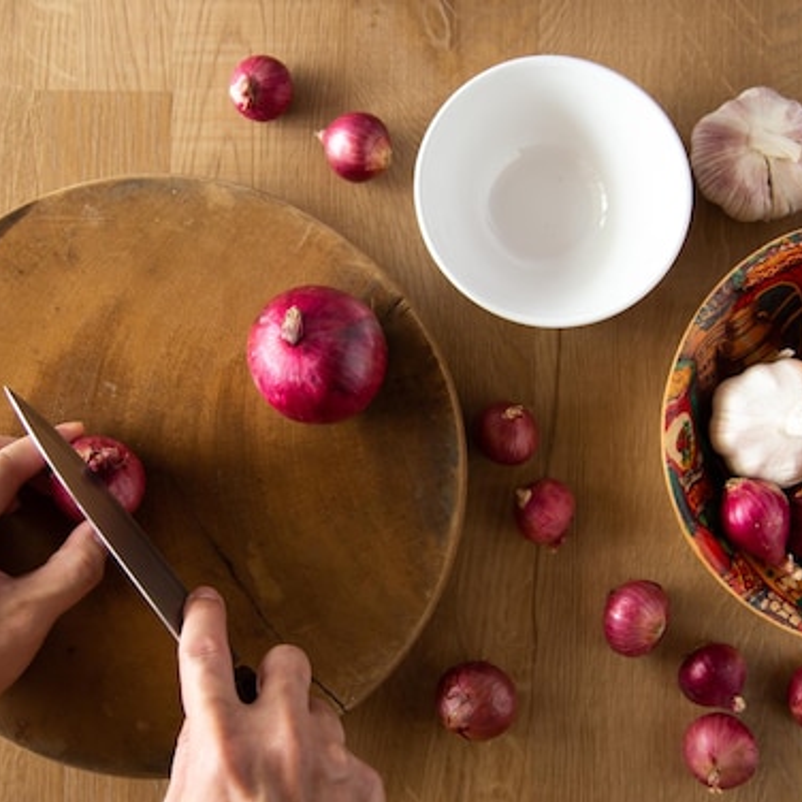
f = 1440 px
How wide does the hand have to open to take the red onion seen at (x=316, y=355) in mm? Answer: approx. 62 mm
how wide would u say the white ceramic bowl seen at (x=553, y=190) is
Report lengths in mm. Answer: approx. 130 mm
I want to know how far the red onion seen at (x=316, y=355) is from the camera. Report lengths in mm. Answer: approx. 630 mm
How far away from the viewer does the white ceramic bowl seen at (x=553, y=190) sit in mm? Answer: approx. 711 mm
